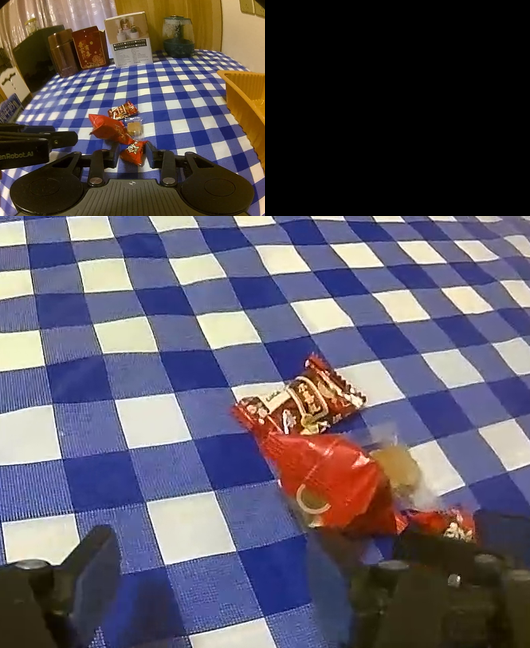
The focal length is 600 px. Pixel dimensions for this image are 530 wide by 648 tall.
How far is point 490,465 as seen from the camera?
26.9 cm

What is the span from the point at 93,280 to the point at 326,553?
0.784 feet

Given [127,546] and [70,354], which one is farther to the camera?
[70,354]

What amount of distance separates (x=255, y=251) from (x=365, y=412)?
0.14 metres

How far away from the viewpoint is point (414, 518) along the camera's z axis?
23.2 centimetres

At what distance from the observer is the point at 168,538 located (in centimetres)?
21.4

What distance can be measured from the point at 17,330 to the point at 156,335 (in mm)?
70

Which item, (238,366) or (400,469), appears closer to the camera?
(400,469)

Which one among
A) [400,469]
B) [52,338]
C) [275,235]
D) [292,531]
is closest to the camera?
[292,531]

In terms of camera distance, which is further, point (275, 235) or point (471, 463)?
point (275, 235)

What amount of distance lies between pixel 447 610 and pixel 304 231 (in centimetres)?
33.3

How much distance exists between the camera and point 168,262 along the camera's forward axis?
1.098 ft

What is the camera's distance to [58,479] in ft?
0.72

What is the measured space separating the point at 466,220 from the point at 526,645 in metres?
0.45

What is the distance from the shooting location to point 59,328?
279 millimetres

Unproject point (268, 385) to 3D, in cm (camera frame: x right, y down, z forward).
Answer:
(0.2, -2.2, 28.2)

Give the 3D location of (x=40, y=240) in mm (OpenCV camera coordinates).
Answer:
(-134, -115, 328)

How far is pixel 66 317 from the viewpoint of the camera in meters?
0.28

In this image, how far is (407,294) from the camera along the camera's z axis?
355 millimetres

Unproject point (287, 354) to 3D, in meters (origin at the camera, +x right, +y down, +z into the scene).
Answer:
(0.012, -0.039, 0.299)

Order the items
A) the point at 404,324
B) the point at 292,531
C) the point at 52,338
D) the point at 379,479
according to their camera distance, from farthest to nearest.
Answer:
the point at 404,324 > the point at 52,338 > the point at 292,531 > the point at 379,479

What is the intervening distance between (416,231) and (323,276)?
0.388 ft

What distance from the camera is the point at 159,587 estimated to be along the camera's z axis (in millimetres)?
199
